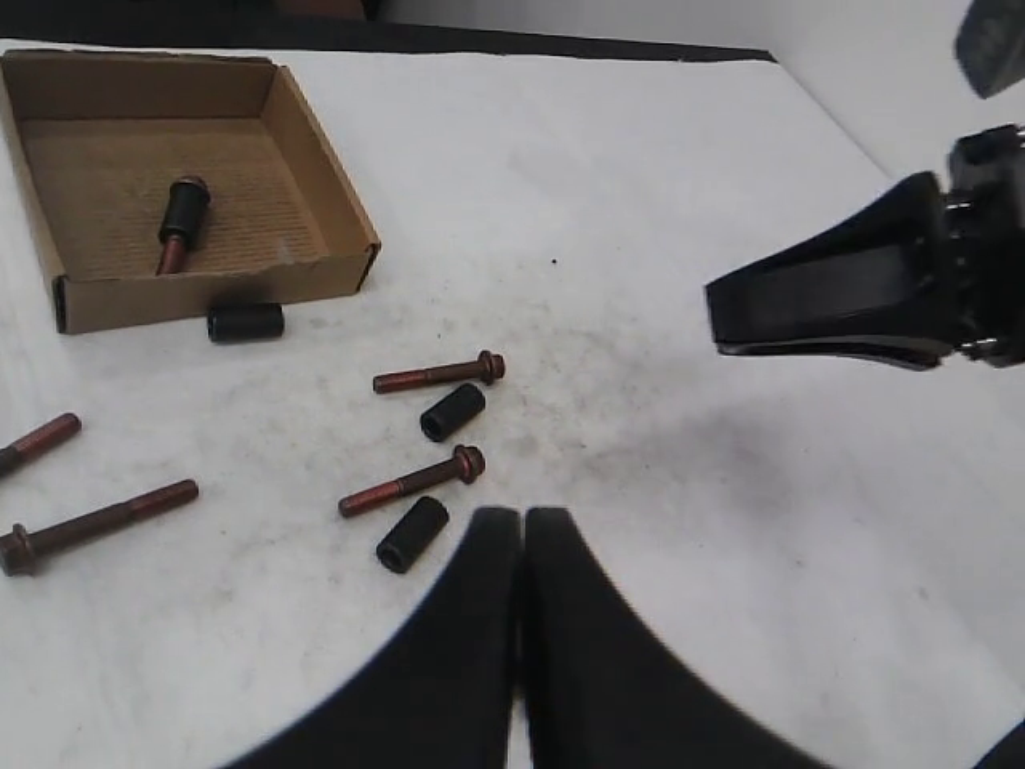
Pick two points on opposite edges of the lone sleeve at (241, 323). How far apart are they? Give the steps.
True size ≈ 3.6 cm
Opposite edges: (207, 325), (283, 321)
Size in the image = √((283 - 207)² + (325 - 321)²) = 76 px
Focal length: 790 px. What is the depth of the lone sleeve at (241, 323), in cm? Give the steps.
Depth = focal length · true size / size in the image = 790 · 3.6 / 76 = 37.4 cm
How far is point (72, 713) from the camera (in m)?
0.280
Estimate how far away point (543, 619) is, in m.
0.088
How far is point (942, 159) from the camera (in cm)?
77.1
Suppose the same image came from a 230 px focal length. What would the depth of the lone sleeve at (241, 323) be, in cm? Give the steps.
Depth = focal length · true size / size in the image = 230 · 3.6 / 76 = 10.9 cm
